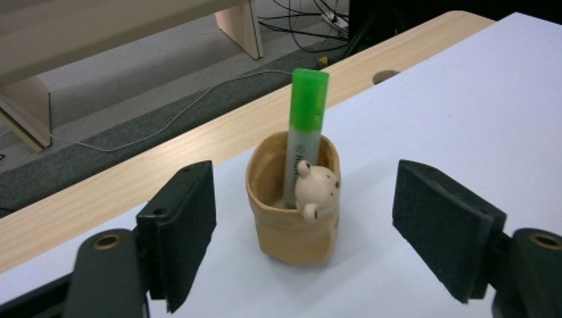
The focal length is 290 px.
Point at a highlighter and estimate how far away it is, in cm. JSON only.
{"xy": [309, 90], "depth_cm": 18.8}
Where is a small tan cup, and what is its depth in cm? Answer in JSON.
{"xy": [297, 241], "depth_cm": 20.2}
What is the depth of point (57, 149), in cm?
141.2
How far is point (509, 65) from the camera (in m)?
0.373
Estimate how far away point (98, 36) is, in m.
1.241
